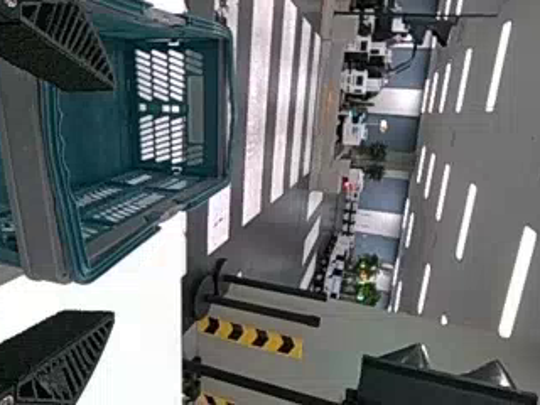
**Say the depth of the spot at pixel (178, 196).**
17.3in

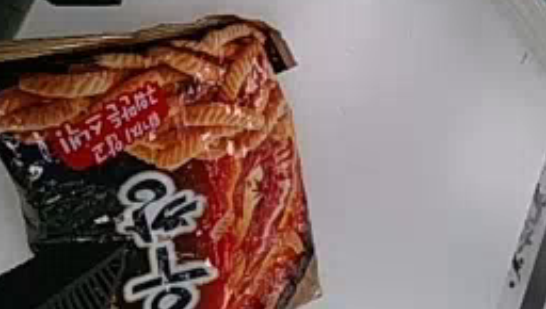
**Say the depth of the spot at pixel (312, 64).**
13.0in

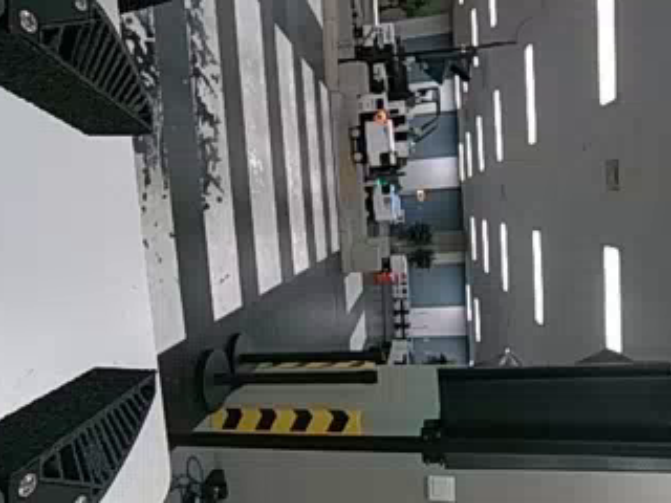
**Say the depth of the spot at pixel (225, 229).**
107.0in

